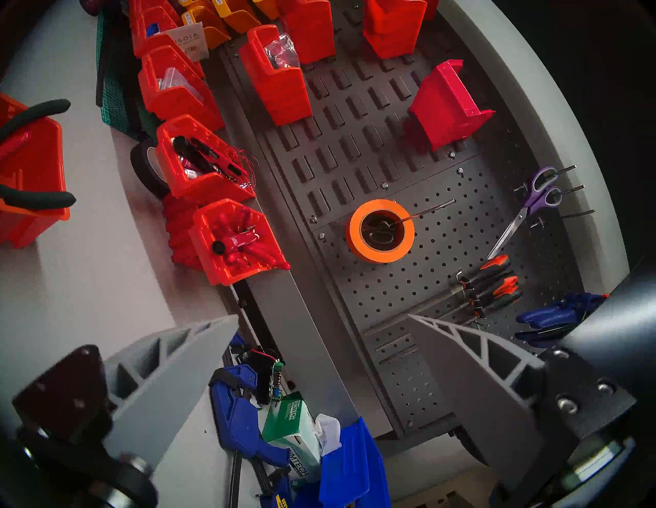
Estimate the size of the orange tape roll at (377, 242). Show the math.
Actual span ≈ 12.4 cm
Edges: (345, 231), (414, 231)
Span in the image = 414 - 345 = 69 px
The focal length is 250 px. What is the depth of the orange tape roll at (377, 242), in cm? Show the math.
Distance = focal length · actual span / span in the image = 250 · 12.4 / 69 = 44.9 cm
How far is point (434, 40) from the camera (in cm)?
47.0
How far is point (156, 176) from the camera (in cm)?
40.5
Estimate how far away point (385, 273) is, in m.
0.475
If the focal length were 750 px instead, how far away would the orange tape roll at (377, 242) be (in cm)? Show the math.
Distance = focal length · actual span / span in the image = 750 · 12.4 / 69 = 134.8 cm
